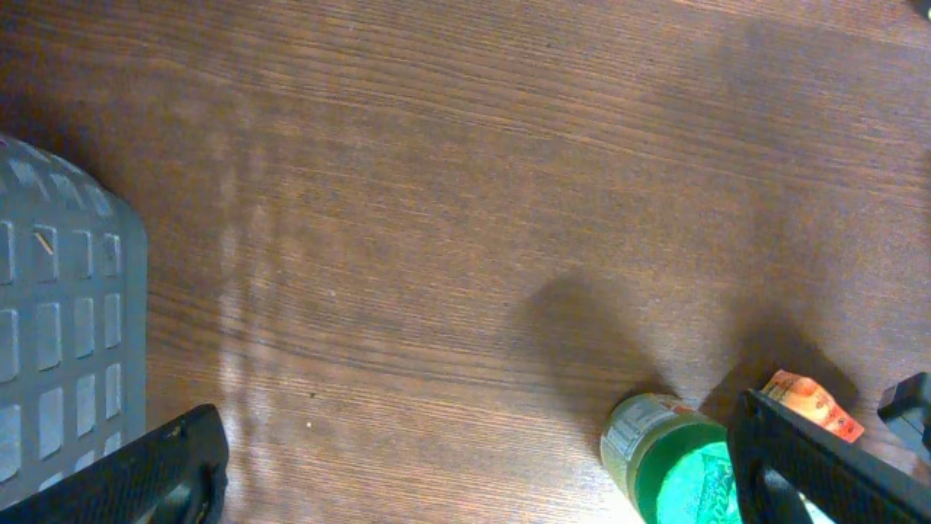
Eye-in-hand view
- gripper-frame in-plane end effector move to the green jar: 10.0 cm to the right, 11.4 cm down.
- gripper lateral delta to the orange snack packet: 20.0 cm to the right.
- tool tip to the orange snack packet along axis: 15.2 cm.
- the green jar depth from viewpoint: 23.8 cm.
